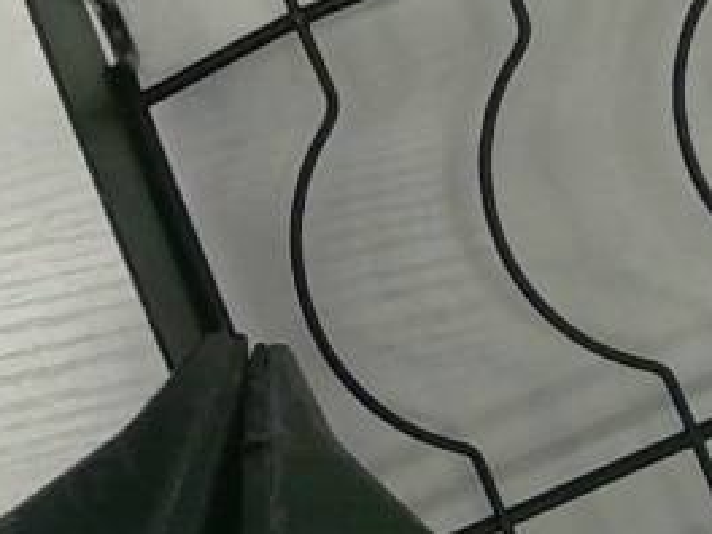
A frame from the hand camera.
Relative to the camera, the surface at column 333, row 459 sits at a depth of 9.7 cm.
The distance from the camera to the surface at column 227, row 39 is 21.3 cm.
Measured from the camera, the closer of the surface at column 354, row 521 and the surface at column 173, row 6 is the surface at column 354, row 521.
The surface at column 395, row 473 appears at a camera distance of 21.8 cm.
